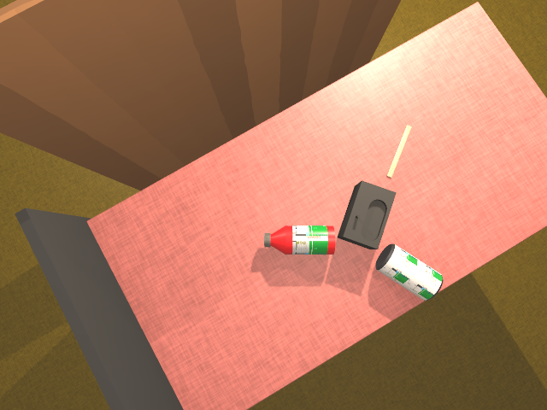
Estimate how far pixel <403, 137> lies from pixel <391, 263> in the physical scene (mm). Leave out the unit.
295
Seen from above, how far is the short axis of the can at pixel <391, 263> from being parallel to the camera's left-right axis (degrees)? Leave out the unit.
54
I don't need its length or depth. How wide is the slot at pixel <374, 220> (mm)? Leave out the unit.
37
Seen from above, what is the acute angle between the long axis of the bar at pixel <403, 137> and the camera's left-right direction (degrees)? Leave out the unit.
67
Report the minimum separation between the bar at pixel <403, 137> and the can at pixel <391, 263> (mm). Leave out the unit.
152
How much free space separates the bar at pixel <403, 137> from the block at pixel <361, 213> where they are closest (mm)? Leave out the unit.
47
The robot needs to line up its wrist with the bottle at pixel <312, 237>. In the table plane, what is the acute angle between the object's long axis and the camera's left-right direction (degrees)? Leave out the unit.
0
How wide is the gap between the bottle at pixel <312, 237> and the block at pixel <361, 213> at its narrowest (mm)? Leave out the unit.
14
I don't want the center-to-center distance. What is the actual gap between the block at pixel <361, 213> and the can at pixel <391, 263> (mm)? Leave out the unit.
25
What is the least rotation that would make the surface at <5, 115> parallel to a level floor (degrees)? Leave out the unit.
90
